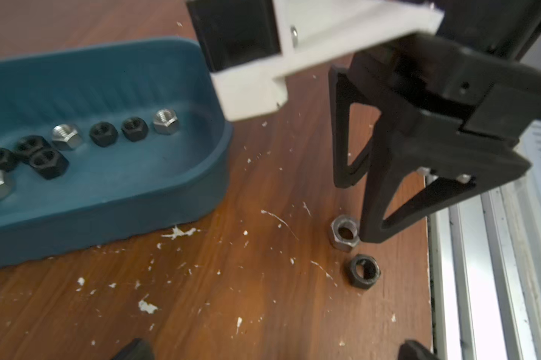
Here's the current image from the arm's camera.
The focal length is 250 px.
For the tool tip to get to the nuts @ column 103, row 133, move it seven inches left, one inch up and eight inches forward.
Measured along the approach axis, the fingertips are short of the storage box @ column 128, row 205 by three inches.
Laterally, the storage box @ column 128, row 205 lies away from the gripper tips by four inches left.
